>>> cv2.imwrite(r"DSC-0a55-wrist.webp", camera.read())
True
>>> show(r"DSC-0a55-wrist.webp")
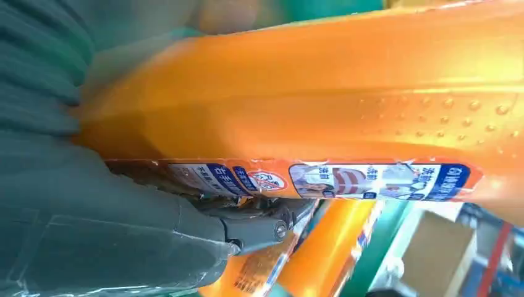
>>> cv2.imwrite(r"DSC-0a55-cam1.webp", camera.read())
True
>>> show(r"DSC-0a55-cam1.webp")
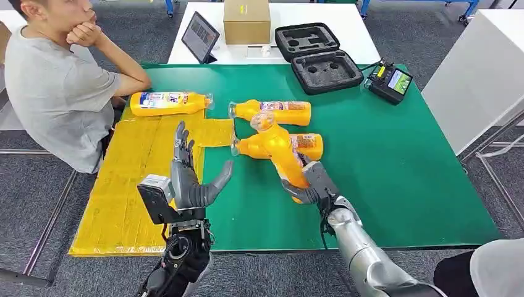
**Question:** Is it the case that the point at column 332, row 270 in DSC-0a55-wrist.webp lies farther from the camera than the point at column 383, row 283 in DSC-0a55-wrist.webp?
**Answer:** No.

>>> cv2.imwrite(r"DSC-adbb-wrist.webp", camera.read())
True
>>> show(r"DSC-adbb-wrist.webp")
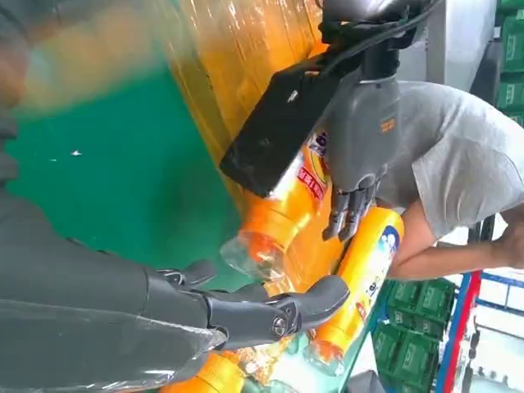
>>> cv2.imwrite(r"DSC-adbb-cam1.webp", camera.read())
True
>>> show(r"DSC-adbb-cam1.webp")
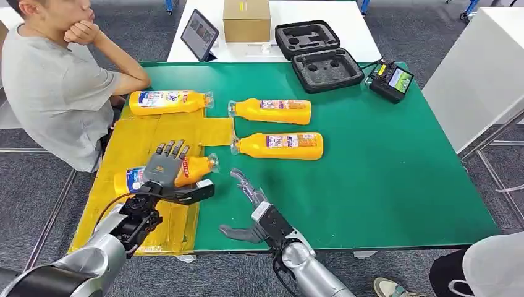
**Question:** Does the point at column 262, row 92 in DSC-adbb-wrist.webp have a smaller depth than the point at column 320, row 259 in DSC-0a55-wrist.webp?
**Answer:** No.

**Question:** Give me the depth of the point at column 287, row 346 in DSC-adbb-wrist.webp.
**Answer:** About 51 cm.

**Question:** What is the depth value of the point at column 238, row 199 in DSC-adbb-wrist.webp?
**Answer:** About 37 cm.

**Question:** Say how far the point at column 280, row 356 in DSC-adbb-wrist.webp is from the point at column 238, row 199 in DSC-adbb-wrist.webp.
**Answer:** About 26 cm.

